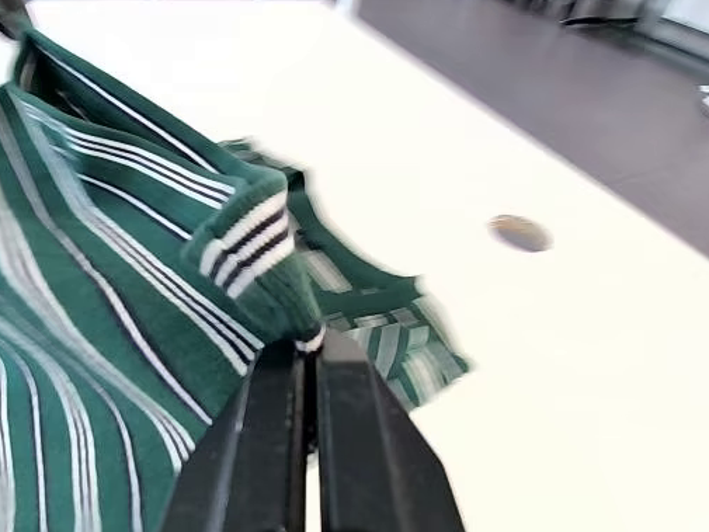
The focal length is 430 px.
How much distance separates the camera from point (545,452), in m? 0.235 meters
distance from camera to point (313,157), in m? 0.418 meters
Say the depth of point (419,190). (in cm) 40.3 centimeters
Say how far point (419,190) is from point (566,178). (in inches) 6.5 inches
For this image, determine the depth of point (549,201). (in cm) 42.0 centimeters
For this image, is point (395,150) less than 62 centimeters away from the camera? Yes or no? yes
